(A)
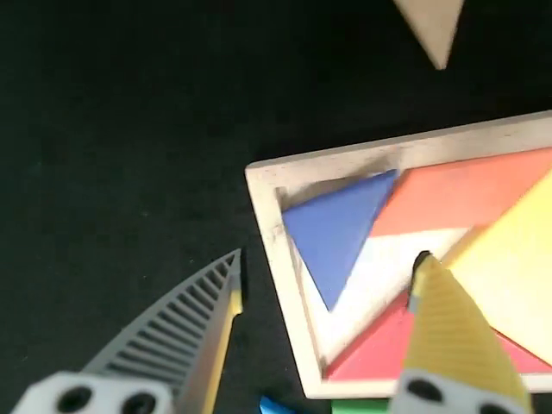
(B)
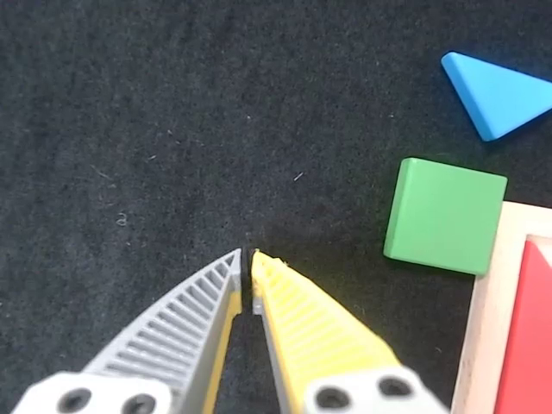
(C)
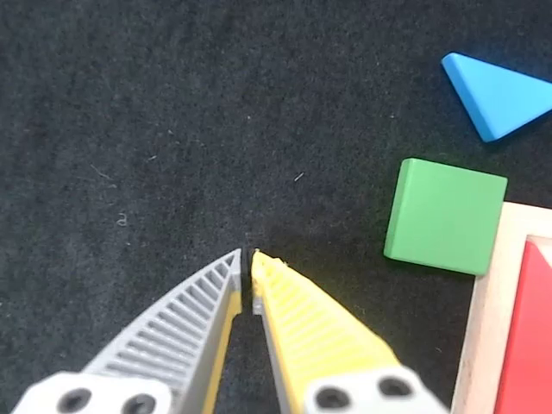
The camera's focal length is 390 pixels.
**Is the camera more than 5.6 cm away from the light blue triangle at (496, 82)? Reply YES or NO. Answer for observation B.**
YES

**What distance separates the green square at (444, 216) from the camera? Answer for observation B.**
Depth: 13.6 cm.

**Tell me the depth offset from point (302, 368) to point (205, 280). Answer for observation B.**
Around 3.0 cm deeper.

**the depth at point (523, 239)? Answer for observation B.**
13.8 cm.

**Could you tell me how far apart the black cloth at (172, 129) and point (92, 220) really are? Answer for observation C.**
Around 4.3 cm, point to point.

